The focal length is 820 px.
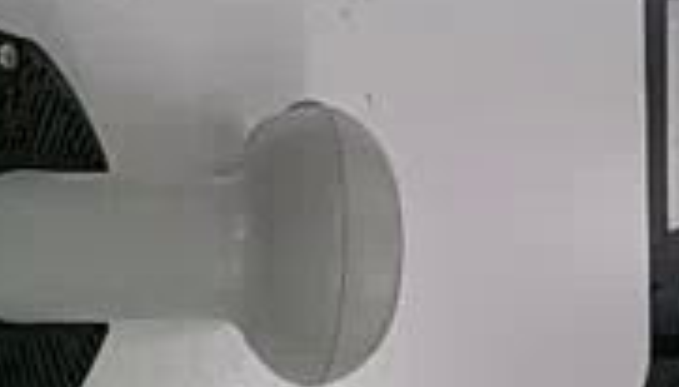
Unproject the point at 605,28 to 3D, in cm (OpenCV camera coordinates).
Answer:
(13.4, -8.2, 41.0)

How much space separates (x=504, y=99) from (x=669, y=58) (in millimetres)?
2008

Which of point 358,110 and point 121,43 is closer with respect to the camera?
point 121,43

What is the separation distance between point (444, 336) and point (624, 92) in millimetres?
183

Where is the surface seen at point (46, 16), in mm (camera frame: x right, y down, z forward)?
(-74, -44, 211)

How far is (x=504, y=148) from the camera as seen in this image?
352mm

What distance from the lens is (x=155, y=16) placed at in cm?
23.3

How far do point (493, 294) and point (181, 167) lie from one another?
0.538ft

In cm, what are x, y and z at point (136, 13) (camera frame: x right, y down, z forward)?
(-5.6, -4.9, 22.9)

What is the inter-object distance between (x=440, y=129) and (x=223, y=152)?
104 millimetres

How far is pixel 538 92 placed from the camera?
36.8 centimetres

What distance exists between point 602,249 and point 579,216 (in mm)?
28

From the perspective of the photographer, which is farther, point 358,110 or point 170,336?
point 358,110

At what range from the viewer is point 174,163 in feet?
0.780

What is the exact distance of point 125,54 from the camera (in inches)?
8.93

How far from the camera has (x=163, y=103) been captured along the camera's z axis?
9.25 inches

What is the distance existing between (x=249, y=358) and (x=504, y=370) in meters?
0.143

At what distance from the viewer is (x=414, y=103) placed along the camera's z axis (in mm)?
310

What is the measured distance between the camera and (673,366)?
2.130 meters

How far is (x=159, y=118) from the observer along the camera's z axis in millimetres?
234
